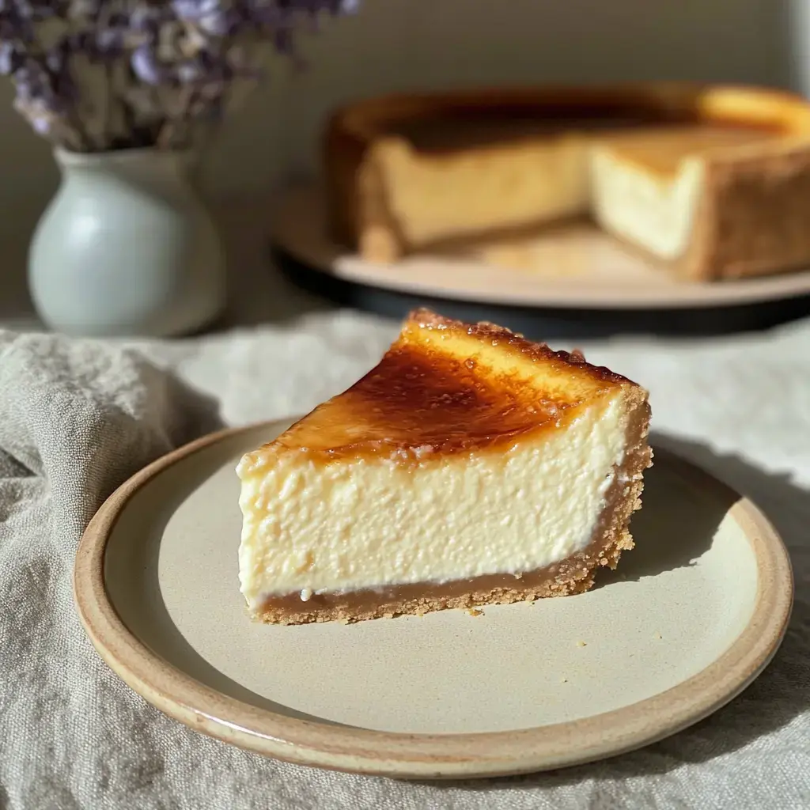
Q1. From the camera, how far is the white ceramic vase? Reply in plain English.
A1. It's about 0.657 meters away.

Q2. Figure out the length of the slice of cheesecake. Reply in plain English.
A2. Approximately 0.128 meters.

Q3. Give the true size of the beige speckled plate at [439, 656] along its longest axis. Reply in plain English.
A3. Approximately 0.192 meters.

